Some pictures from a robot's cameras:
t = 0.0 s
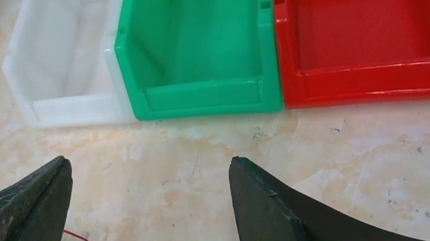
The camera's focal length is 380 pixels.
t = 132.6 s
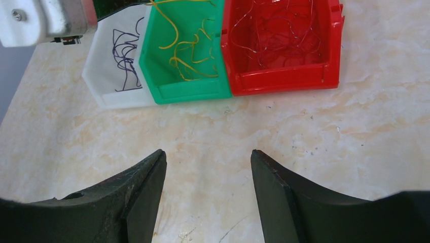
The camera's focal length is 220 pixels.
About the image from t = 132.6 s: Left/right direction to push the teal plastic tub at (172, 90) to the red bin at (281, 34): right.
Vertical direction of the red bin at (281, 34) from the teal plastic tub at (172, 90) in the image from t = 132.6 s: up
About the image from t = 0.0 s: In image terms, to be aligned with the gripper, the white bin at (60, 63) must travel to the right.
